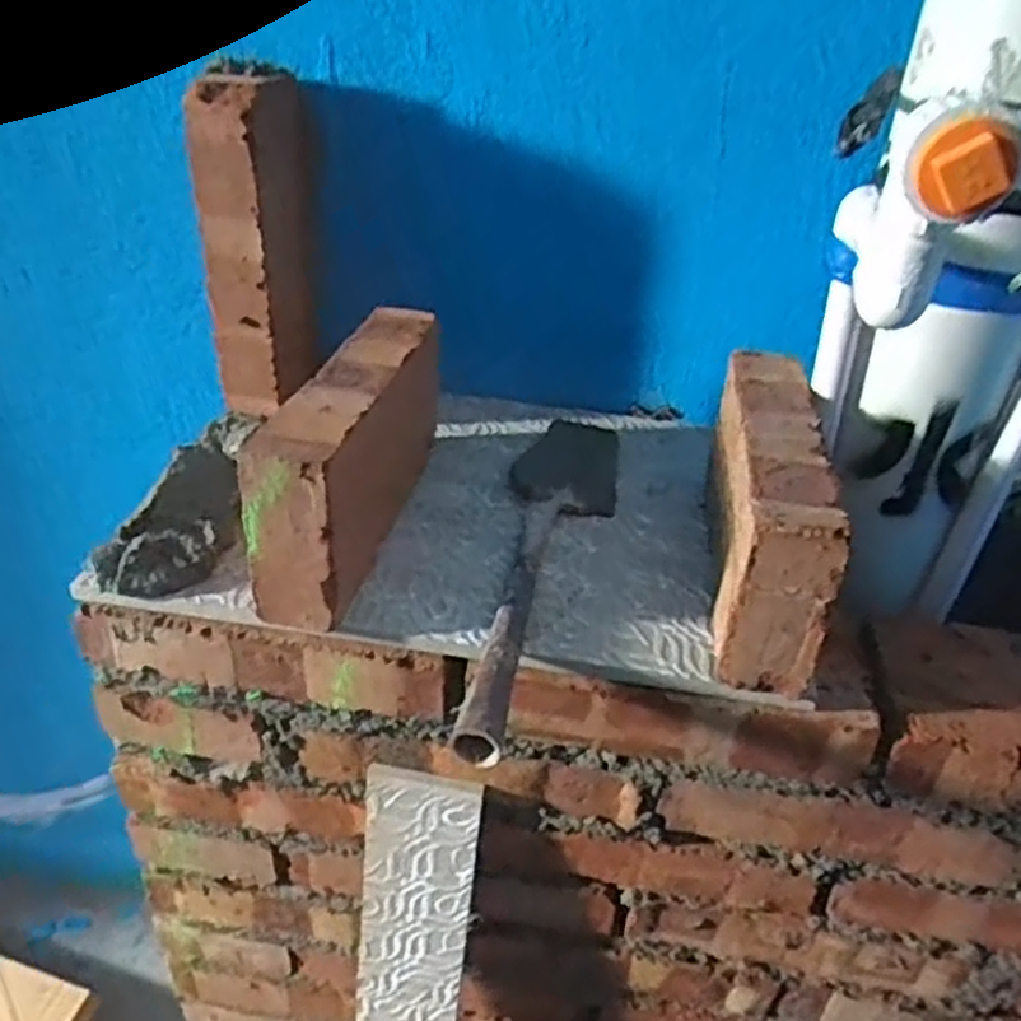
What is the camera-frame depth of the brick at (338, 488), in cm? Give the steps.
Opposite edges: (418, 310), (259, 617)
Actual size across the view: about 20.4 cm
Apparent size = sqrt((418 - 259)^2 + (617 - 310)^2) = 346 px
Focal length: about 880 px
Distance from the camera = focal length * actual size / apparent size = 880 * 20.4 / 346 = 51.9 cm
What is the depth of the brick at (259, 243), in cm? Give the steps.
Opposite edges: (230, 69), (273, 412)
Actual size across the view: about 24.0 cm
Apparent size = sqrt((273 - 230)^2 + (412 - 69)^2) = 346 px
Distance from the camera = focal length * actual size / apparent size = 880 * 24.0 / 346 = 61.0 cm
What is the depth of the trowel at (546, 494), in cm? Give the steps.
Opposite edges: (566, 419), (490, 767)
Actual size across the view: about 21.4 cm
Apparent size = sqrt((566 - 490)^2 + (767 - 419)^2) = 356 px
Distance from the camera = focal length * actual size / apparent size = 880 * 21.4 / 356 = 52.9 cm
